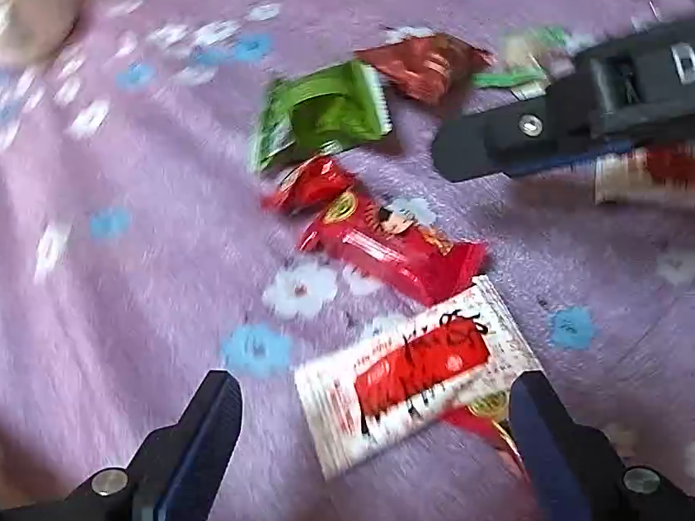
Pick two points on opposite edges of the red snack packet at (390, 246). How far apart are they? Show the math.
Real size ≈ 6.4 cm
Endpoints: (319, 214), (470, 282)
Apparent size = √((470 − 319)² + (282 − 214)²) = 166 px
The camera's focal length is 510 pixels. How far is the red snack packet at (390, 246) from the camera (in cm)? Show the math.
Depth = focal length × real size ÷ apparent size = 510 × 6.4 ÷ 166 = 19.7 cm
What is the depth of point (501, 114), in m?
0.139
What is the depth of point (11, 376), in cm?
16.4
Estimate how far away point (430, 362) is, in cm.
16.4
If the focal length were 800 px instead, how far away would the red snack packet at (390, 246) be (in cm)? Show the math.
Depth = focal length × real size ÷ apparent size = 800 × 6.4 ÷ 166 = 30.8 cm
